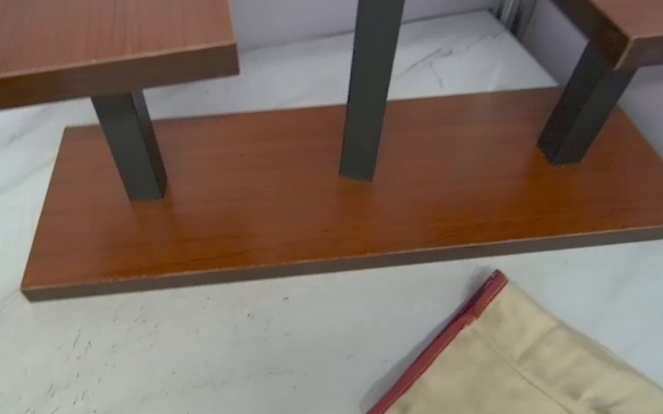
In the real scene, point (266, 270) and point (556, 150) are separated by 233 millimetres, point to point.
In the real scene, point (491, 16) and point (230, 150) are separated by 342 millimetres, point to point.
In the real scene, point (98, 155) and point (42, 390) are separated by 175 millimetres, point to point.
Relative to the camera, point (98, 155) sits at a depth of 374 millimetres.
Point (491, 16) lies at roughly 552 millimetres from the camera.
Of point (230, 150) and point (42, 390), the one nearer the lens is point (42, 390).
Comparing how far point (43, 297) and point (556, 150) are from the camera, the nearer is point (43, 297).
